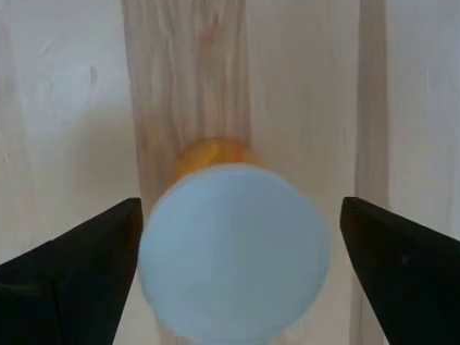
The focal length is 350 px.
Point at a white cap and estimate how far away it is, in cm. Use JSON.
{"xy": [235, 253], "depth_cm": 8.2}
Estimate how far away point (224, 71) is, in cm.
13.9
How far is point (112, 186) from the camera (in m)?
0.146
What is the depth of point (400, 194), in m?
0.154
